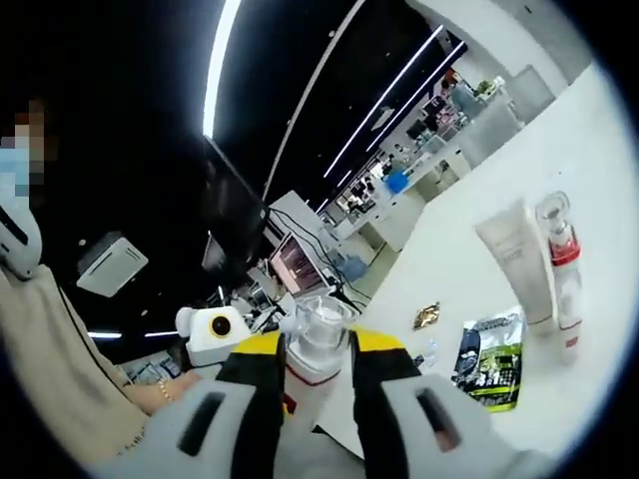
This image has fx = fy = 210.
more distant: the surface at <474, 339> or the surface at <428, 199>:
The surface at <428, 199>
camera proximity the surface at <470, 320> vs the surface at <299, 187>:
The surface at <470, 320>
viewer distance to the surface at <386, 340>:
0.1 m
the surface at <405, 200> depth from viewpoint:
2.5 m
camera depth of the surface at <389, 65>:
2.9 m
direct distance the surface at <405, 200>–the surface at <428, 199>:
0.5 m
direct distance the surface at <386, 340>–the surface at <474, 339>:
0.3 m
